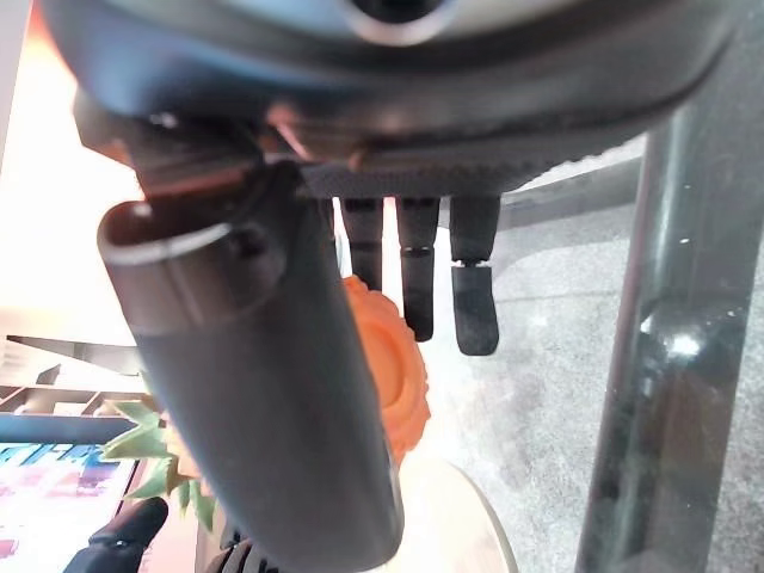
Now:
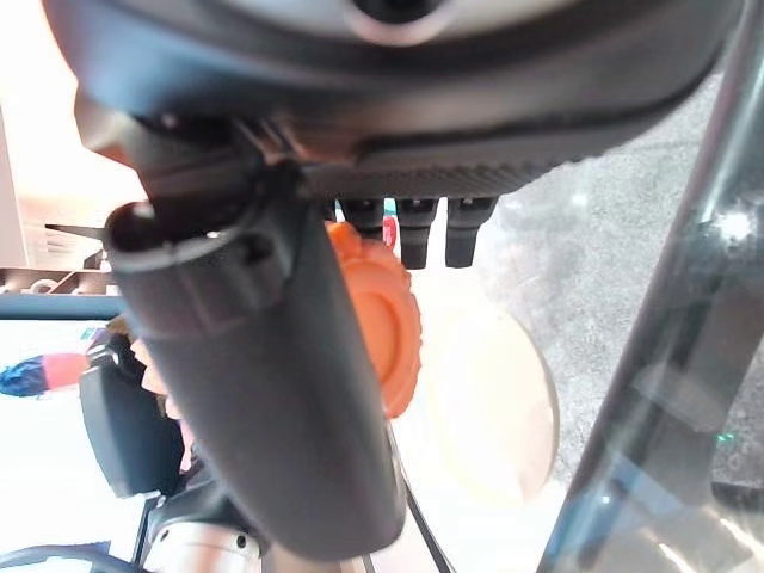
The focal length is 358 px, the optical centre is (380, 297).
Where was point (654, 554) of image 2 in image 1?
out of view
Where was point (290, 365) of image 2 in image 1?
on the gripper
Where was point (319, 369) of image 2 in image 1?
on the gripper
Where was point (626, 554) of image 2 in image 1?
out of view
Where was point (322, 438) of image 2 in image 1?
on the gripper
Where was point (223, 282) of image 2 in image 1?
on the gripper
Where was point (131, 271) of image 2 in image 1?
on the gripper
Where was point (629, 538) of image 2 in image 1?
out of view
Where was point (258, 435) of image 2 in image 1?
on the gripper
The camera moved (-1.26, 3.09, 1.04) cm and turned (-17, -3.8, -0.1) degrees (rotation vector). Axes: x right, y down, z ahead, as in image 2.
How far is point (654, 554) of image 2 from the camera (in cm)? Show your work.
Same point in image 1: out of view, so can't triangulate
Depth by eye ≈ 18.9 cm
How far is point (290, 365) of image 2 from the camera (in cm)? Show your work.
Same point in image 1: it moves with the camera, so can't triangulate
Depth by eye ≈ 5.5 cm
